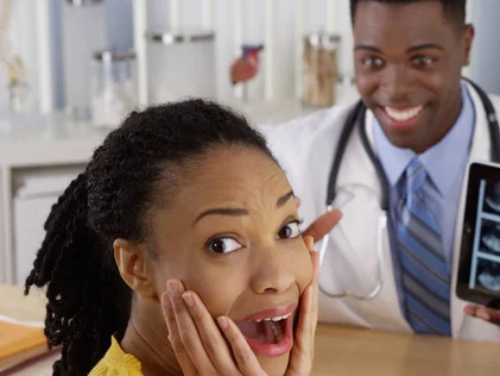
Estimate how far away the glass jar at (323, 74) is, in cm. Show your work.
Edges: (321, 32), (318, 107)
Physical span ≈ 20.3 cm
Span in pixels = √((321 - 318)² + (107 - 32)²) = 75 px
Focal length ≈ 1160 px
Distance = focal length × physical span / span in pixels = 1160 × 20.3 / 75 = 314.0 cm
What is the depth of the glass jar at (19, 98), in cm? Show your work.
Edges: (18, 79), (21, 112)
Physical span ≈ 8.2 cm
Span in pixels = √((21 - 18)² + (112 - 79)²) = 33 px
Distance = focal length × physical span / span in pixels = 1160 × 8.2 / 33 = 288.2 cm
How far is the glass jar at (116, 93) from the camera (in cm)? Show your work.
Edges: (110, 50), (111, 127)
Physical span ≈ 18.9 cm
Span in pixels = √((111 - 110)² + (127 - 50)²) = 77 px
Distance = focal length × physical span / span in pixels = 1160 × 18.9 / 77 = 284.7 cm
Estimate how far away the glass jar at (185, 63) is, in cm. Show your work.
Edges: (169, 32), (169, 101)
Physical span ≈ 17.5 cm
Span in pixels = 101 - 32 = 69 px
Distance = focal length × physical span / span in pixels = 1160 × 17.5 / 69 = 294.2 cm
